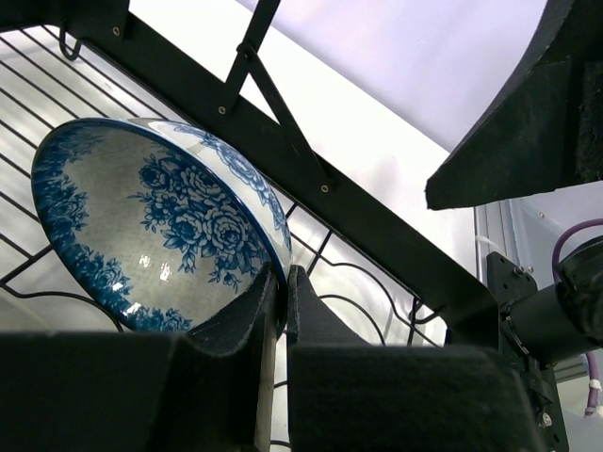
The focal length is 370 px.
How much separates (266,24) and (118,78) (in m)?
0.14

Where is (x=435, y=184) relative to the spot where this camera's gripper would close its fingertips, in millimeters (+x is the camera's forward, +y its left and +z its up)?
(6, -63, 36)

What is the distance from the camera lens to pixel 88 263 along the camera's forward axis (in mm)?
171

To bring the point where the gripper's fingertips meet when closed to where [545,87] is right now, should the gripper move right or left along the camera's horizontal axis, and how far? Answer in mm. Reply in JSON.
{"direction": "right", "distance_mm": 102}

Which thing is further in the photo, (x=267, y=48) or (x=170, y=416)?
(x=267, y=48)

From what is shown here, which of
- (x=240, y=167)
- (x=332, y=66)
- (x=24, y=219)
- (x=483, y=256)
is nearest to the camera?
(x=240, y=167)

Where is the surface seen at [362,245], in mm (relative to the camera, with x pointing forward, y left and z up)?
(327, -55, -15)

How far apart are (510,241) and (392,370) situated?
0.53 meters

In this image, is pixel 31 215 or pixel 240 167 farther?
pixel 31 215

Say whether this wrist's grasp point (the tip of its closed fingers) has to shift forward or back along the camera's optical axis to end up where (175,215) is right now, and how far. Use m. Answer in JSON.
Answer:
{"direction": "forward", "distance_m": 0.025}

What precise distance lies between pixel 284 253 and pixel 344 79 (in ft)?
1.50

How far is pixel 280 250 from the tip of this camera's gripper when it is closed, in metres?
0.03

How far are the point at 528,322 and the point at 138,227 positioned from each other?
343 mm

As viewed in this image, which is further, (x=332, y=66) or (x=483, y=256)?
(x=332, y=66)

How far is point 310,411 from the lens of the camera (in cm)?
2.9

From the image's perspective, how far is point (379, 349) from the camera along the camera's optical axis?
0.03 m

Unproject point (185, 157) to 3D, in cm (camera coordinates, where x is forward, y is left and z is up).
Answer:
(11.8, 3.7, 2.3)

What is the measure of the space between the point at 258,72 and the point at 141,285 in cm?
17.5

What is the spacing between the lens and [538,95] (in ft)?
0.47

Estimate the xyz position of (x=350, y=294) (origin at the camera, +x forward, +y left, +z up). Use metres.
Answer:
(0.295, -0.041, -0.053)

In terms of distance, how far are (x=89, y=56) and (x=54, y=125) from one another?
0.299 feet

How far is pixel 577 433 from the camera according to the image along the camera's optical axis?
1.106 ft

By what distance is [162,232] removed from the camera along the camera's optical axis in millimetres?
178

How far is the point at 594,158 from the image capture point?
154 millimetres

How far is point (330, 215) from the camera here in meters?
0.32

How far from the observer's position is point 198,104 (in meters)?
0.31

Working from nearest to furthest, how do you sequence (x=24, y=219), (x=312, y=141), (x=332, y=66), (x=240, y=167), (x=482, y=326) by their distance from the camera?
1. (x=240, y=167)
2. (x=24, y=219)
3. (x=482, y=326)
4. (x=312, y=141)
5. (x=332, y=66)
